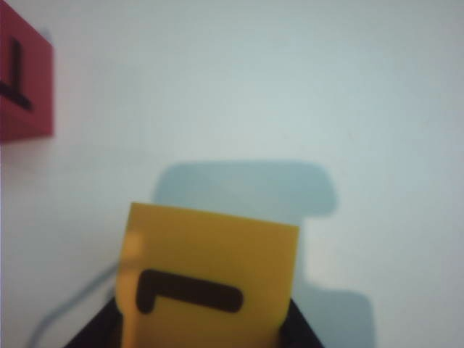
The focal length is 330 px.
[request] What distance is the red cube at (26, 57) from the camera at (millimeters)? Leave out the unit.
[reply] 152
